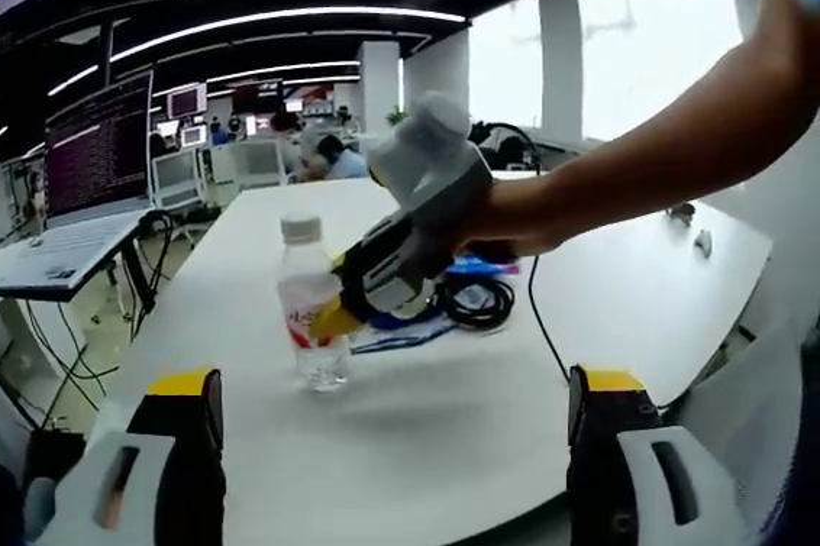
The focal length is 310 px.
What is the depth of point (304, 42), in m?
4.789
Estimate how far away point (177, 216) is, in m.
2.709
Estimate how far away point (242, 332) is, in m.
0.363
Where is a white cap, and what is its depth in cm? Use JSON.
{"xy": [300, 226], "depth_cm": 23.2}
